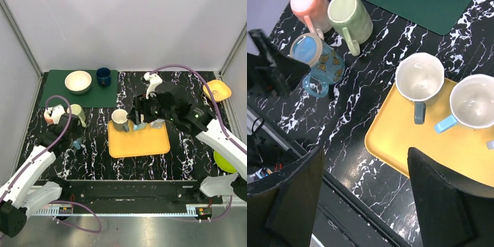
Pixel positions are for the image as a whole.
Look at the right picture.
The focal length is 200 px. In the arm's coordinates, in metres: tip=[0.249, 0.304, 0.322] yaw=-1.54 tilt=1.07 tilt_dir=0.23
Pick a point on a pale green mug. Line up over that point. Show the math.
Pale green mug: at (351, 17)
Where the gripper would land: (418, 156)
Offset right in the image ≈ -0.112 m
Offset up in the image ≈ 0.293 m
Image right, in the arm's axes = (cos(yaw), sin(yaw)) = (cos(-1.54), sin(-1.54)) = (0.031, -1.000)
Image up, in the arm's axes = (-sin(yaw), cos(yaw)) = (1.000, 0.031)
Move = offset right * image right + offset up * image up = -0.112 * (0.031, -1.000) + 0.293 * (1.000, 0.031) = (0.290, 0.121) m
New position = tip + move = (0.249, 0.304) + (0.290, 0.121) = (0.539, 0.425) m
Length of the move = sqrt(0.290^2 + 0.121^2) = 0.314 m
Lined up before moving (within 0.02 m)? 0.314 >= 0.02, so no
